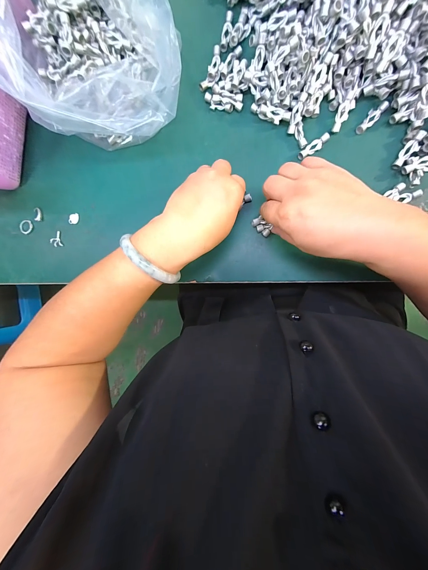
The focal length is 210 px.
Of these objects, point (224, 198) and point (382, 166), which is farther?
point (382, 166)

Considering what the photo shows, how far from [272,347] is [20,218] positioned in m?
0.398

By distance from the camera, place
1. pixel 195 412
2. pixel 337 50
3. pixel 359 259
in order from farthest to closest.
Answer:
pixel 337 50, pixel 359 259, pixel 195 412

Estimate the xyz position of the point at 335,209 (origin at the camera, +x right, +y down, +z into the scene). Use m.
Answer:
(0.100, -0.062, 0.174)

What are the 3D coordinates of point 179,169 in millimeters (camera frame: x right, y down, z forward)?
(-46, -153, 280)

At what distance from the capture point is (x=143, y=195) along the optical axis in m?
0.291

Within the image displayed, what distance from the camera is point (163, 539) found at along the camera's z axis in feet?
0.355

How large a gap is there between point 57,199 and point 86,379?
26.0 cm

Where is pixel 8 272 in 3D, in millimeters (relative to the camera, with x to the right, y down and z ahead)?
(-321, -20, 330)

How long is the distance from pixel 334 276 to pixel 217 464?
0.782 ft

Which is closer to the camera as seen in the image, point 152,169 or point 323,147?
point 323,147

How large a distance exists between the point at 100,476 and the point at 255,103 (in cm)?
37.8

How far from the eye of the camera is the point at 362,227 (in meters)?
0.169

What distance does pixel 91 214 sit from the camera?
30.4cm

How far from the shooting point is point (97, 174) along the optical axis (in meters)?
0.298

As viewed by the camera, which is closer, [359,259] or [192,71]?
[359,259]

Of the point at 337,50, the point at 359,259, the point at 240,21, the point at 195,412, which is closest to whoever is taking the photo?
the point at 195,412

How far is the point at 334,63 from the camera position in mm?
228

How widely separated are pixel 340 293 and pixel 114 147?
378mm

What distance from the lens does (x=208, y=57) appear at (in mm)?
263

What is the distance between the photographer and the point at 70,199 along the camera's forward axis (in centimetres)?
30.6

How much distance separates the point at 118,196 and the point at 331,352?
315 millimetres

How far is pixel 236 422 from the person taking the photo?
141 mm
